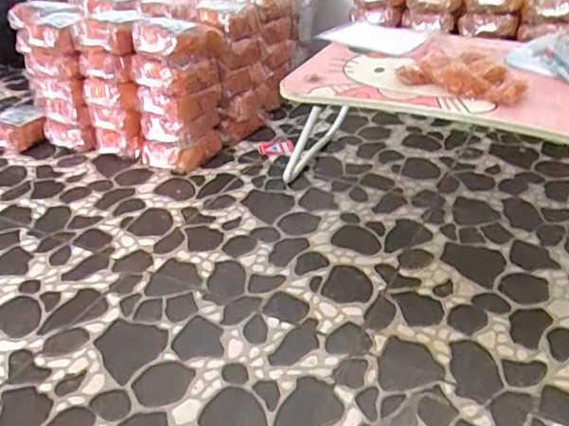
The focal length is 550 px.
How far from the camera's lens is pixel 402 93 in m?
0.838

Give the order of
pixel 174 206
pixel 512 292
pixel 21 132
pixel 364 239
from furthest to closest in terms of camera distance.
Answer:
pixel 21 132 → pixel 174 206 → pixel 364 239 → pixel 512 292

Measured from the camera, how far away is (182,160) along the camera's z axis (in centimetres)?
111.3

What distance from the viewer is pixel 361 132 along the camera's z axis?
48.27 inches

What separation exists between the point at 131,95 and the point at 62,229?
27.7cm

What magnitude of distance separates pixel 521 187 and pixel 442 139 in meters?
0.207

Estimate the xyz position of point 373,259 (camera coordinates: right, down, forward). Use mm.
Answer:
(146, 77, 906)

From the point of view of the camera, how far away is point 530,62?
87.1cm

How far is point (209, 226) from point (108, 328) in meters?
0.263

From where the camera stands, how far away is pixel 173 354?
783 mm

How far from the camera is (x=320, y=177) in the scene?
3.589 feet

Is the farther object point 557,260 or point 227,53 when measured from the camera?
point 227,53

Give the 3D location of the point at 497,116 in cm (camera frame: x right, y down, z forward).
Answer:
(30.2, -13.6, 77.6)

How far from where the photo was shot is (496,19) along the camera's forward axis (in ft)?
3.713

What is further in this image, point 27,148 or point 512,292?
point 27,148

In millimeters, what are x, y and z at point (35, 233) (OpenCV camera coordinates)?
(-439, 36, 994)

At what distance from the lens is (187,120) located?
3.530 feet

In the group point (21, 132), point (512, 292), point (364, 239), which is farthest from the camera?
point (21, 132)

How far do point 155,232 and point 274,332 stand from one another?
0.318m

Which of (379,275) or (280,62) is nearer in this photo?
(379,275)

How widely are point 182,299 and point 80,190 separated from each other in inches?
14.72

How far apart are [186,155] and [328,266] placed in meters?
0.398

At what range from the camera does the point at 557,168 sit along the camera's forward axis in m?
1.068
